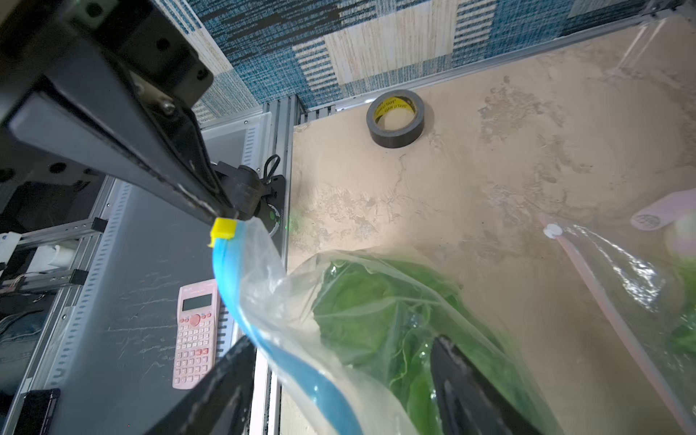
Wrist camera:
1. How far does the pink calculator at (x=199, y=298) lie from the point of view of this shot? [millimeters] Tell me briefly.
Around 436 mm.
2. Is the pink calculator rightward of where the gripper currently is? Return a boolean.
False
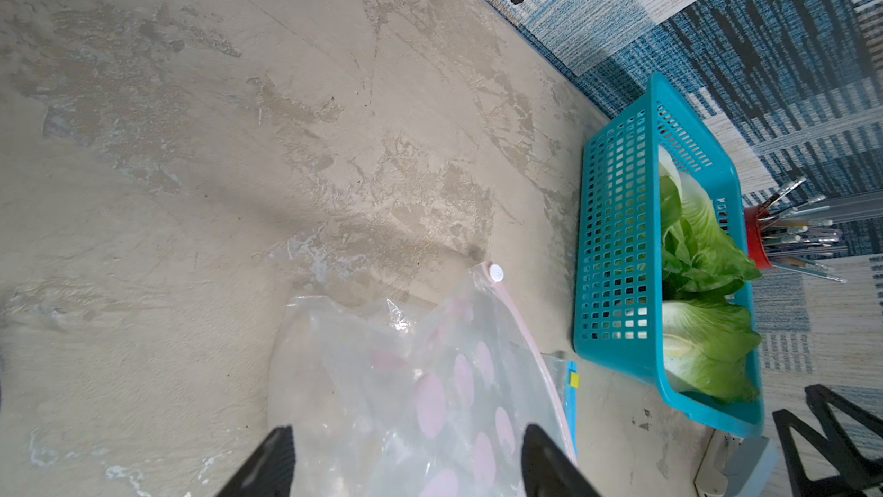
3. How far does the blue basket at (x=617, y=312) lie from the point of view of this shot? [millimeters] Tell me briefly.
Around 366 mm.
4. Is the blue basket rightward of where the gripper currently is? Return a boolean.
True
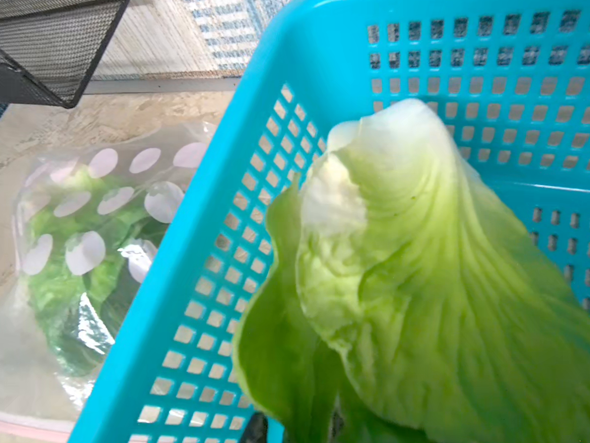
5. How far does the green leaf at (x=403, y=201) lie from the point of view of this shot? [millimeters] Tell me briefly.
Around 127 mm.
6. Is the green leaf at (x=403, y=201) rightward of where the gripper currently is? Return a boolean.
True
